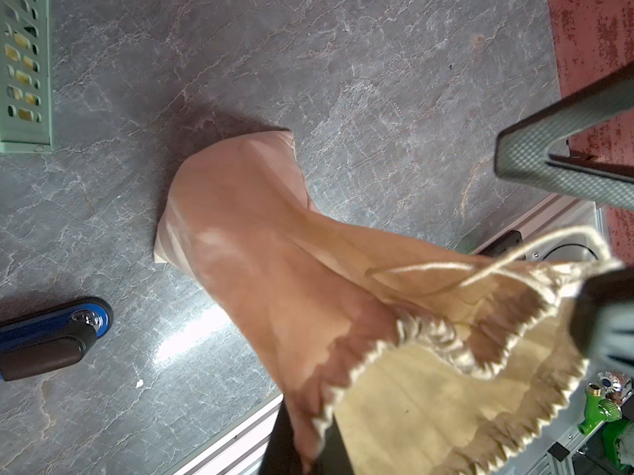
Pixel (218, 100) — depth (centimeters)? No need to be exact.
32cm.
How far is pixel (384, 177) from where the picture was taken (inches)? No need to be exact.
16in.
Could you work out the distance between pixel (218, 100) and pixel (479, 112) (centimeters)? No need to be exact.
36cm.
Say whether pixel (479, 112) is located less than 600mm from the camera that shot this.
Yes.
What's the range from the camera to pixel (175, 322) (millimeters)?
351mm.
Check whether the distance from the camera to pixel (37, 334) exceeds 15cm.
Yes.
